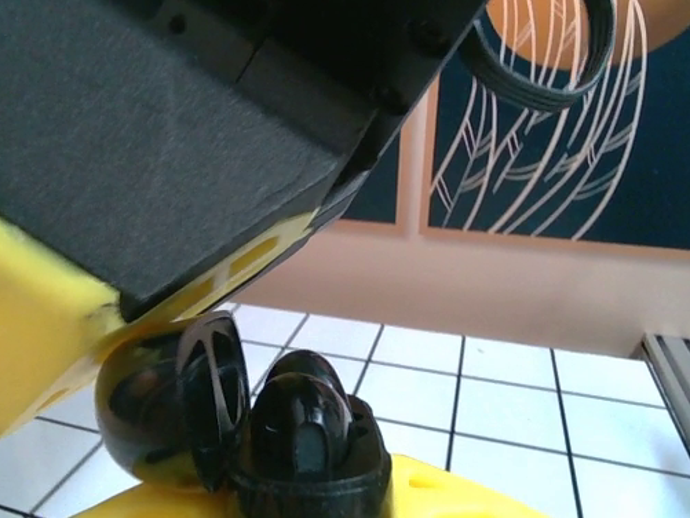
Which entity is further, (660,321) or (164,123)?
(660,321)

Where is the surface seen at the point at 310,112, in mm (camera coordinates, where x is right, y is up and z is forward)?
(-5, 20, 77)

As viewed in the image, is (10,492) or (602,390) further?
(602,390)

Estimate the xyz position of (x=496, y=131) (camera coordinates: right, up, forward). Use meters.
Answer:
(0.178, 0.150, 0.666)

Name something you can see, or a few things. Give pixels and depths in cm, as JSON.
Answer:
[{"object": "black charging case", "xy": [310, 480], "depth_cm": 5.8}]

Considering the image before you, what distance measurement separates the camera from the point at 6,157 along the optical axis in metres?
0.06

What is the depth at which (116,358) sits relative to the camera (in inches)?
2.74

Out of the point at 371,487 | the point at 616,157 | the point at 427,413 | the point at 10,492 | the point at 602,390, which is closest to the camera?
the point at 371,487

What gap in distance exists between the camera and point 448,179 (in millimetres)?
698

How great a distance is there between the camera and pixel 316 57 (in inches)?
3.20

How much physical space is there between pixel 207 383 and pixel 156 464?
1.2 cm

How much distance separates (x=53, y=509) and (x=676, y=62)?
722 mm

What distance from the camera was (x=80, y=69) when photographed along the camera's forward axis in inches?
2.66

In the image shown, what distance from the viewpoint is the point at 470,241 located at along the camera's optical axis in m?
0.71

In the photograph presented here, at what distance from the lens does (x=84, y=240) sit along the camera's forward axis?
6.4cm

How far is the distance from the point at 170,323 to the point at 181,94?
0.03 meters

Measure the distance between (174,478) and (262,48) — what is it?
0.06 meters

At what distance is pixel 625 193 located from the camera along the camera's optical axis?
2.137 ft
